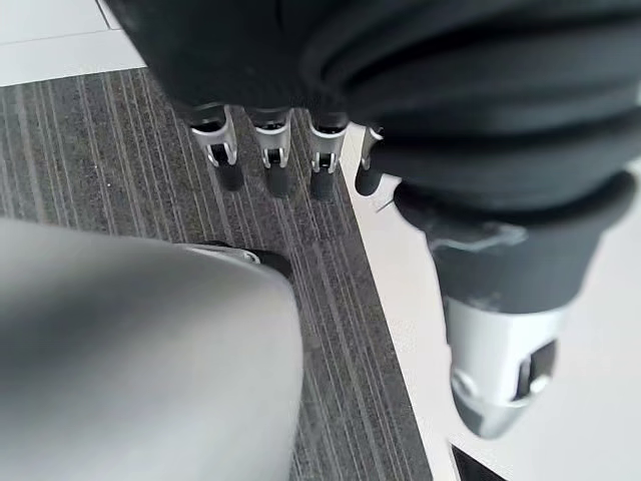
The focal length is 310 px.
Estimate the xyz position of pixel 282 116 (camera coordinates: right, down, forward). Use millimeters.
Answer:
(-20, -61, 135)

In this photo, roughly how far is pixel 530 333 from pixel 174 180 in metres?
0.661

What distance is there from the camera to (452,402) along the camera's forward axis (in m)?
0.475

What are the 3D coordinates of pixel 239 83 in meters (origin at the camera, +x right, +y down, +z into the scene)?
(-0.022, -0.043, 0.076)

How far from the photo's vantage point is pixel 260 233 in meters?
0.625

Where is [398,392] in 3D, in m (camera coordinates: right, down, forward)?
(0.139, 0.269, 0.635)

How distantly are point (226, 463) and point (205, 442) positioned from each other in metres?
0.015

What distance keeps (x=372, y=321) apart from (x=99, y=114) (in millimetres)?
664

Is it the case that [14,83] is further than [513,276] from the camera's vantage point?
Yes

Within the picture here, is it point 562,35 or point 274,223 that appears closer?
point 562,35

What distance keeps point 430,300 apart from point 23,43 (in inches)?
30.95

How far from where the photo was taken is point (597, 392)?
245 mm

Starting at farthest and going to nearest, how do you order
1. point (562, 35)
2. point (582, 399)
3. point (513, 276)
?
point (582, 399)
point (513, 276)
point (562, 35)

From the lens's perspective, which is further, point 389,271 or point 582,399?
point 389,271

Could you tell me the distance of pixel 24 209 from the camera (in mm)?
555

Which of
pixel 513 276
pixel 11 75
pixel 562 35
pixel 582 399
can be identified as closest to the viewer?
pixel 562 35

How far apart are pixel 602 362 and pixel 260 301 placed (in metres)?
0.259

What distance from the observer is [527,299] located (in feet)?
0.199

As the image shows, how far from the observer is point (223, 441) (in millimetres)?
99

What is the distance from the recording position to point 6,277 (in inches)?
3.11

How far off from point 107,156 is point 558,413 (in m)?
0.770

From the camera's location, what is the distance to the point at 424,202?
0.204 ft

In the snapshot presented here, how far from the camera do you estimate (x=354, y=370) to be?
2.046 feet
